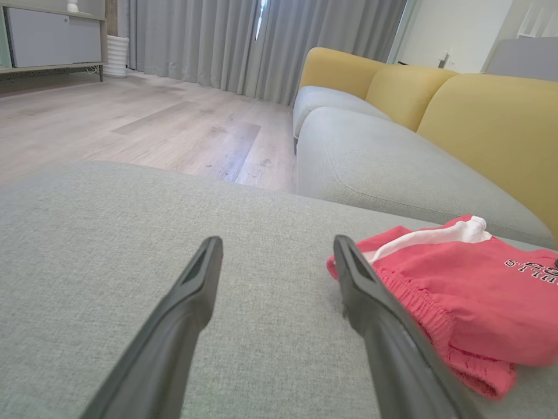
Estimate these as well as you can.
Please identify which of the spot at x=263, y=325 and the spot at x=172, y=153 is nearest the camera. Tell me briefly.

The nearer one is the spot at x=263, y=325.

Report the point-to-point distance between the spot at x=111, y=40 and the spot at x=202, y=149. Tell me briefly.

I'd say 193 cm.

I want the one farther from the camera, the spot at x=483, y=364 or the spot at x=202, y=149. Tell me briefly.

That's the spot at x=202, y=149.

